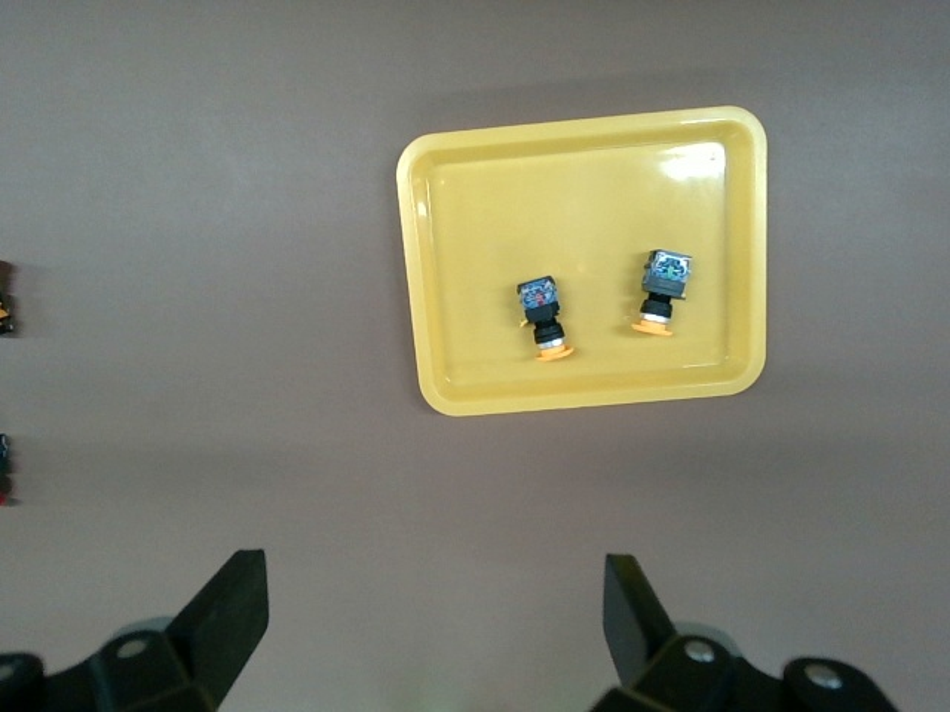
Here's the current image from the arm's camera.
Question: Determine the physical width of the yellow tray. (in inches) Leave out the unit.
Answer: 13.2

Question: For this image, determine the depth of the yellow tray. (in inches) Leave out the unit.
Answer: 21.7

